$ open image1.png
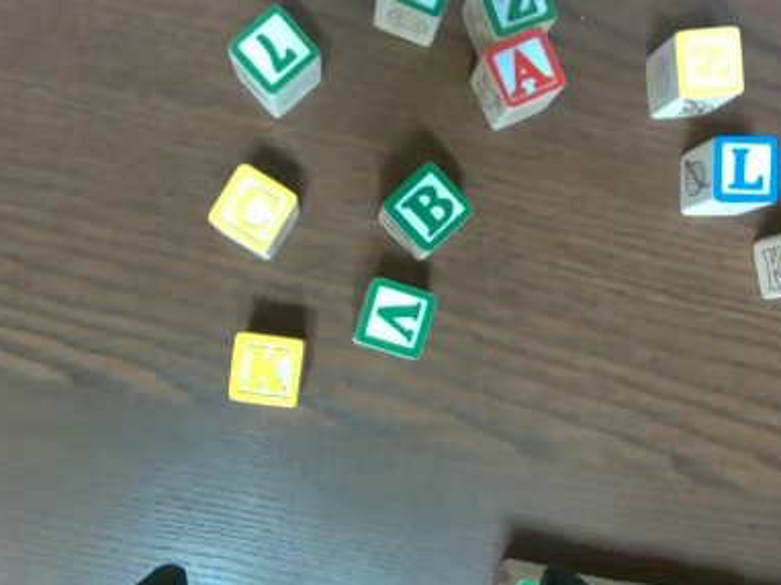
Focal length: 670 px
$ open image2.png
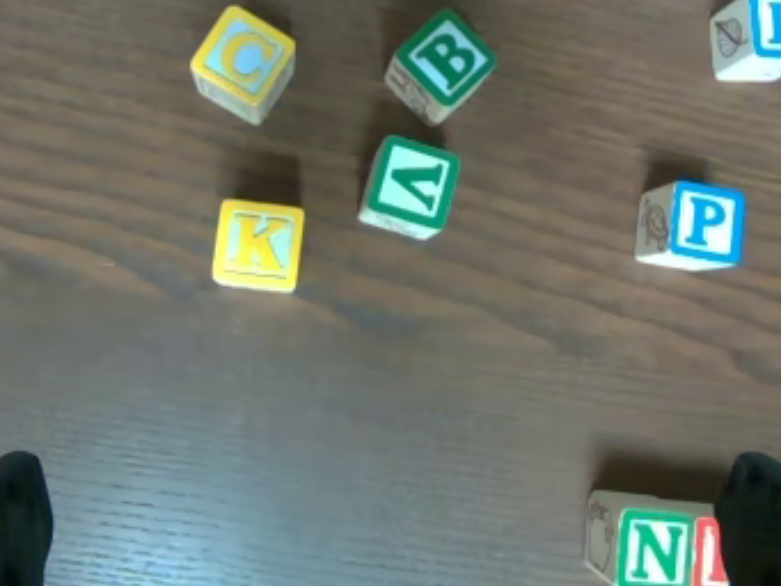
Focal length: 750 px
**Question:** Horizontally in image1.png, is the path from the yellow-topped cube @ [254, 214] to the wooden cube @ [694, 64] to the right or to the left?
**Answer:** right

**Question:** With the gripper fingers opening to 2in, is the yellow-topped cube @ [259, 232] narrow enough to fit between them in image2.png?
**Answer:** yes

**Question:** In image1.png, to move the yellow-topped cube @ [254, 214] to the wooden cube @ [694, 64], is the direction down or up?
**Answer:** up

